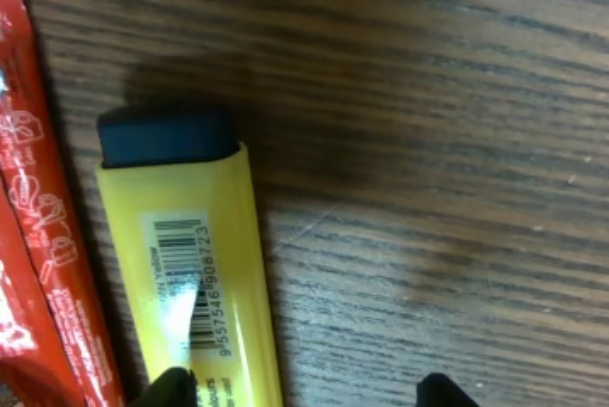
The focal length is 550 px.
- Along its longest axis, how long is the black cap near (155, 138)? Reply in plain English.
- Maybe 0.022m.
